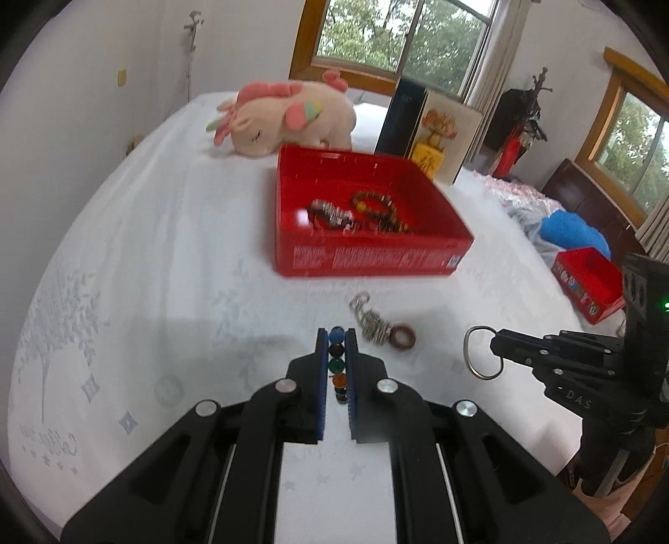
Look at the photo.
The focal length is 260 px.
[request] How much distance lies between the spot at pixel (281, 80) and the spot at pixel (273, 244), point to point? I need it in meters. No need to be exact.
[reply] 1.74 m
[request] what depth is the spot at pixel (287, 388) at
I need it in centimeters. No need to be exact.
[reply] 8 cm
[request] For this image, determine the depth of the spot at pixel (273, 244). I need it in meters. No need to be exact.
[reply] 0.32 m
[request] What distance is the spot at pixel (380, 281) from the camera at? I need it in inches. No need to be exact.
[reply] 12 in
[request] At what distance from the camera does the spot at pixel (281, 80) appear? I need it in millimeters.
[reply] 1402 mm
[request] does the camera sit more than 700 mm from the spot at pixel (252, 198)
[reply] no
